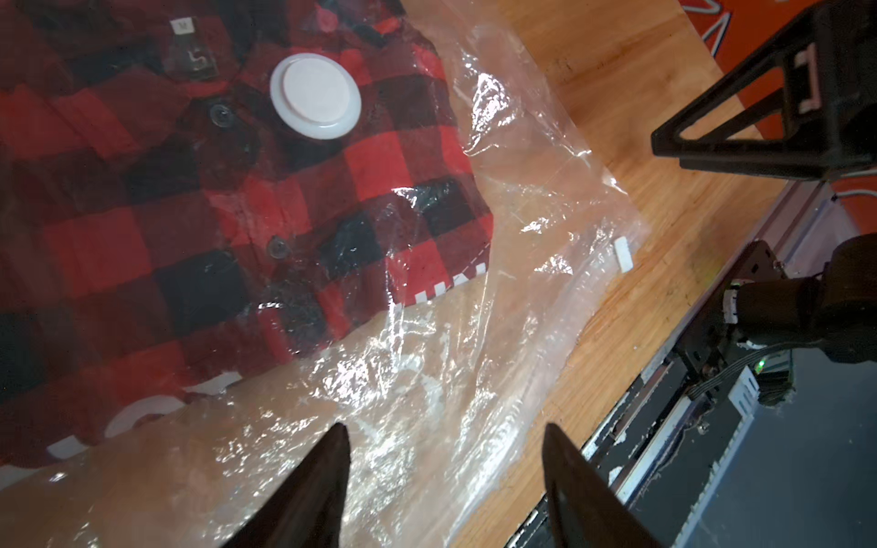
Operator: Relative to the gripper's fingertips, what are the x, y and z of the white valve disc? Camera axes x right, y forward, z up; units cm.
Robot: (-7.6, 8.8, 14.4)
